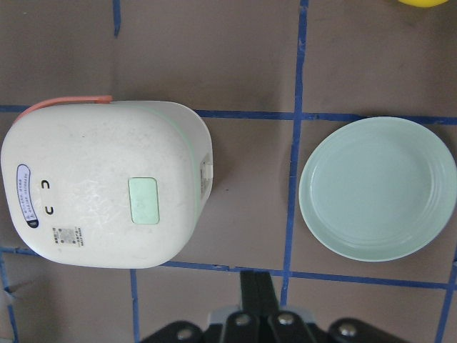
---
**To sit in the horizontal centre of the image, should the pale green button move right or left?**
right

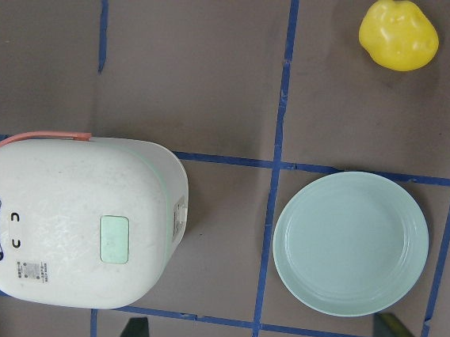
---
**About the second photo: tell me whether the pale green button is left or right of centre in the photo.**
left

